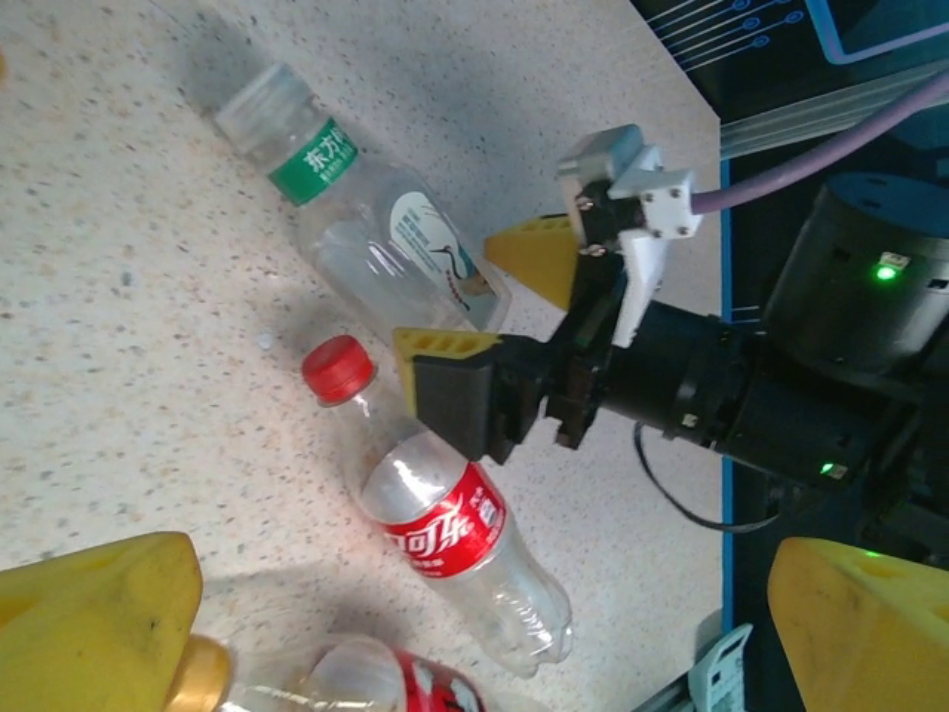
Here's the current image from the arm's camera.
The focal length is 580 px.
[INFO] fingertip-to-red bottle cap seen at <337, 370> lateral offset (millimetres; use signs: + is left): 63
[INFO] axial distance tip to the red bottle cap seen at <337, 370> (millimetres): 151
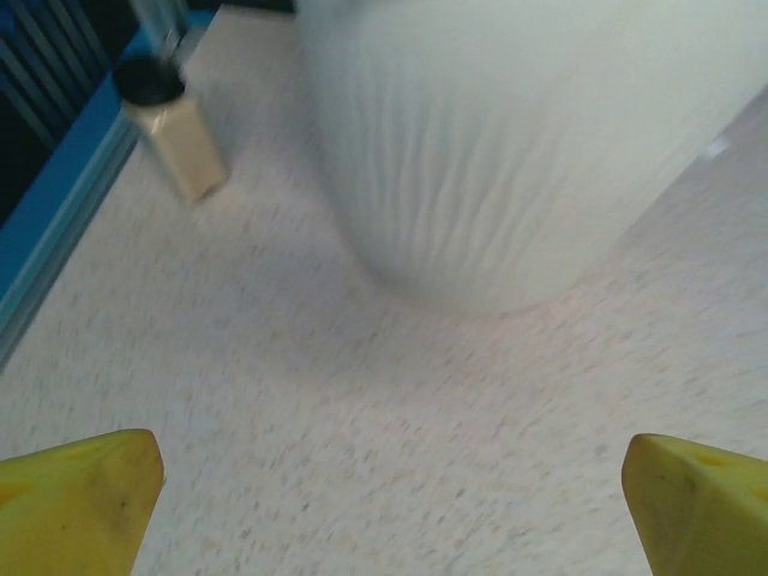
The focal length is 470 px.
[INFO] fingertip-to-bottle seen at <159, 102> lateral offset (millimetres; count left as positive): 152
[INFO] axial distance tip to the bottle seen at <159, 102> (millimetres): 251
